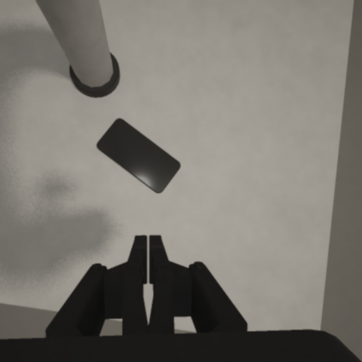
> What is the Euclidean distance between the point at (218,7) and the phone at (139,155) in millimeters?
345
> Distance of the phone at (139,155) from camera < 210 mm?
no
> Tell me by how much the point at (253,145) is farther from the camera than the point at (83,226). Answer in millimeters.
69
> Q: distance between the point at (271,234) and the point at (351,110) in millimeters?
1481
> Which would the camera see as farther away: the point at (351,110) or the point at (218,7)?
point at (351,110)
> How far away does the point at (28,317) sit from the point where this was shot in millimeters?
1109
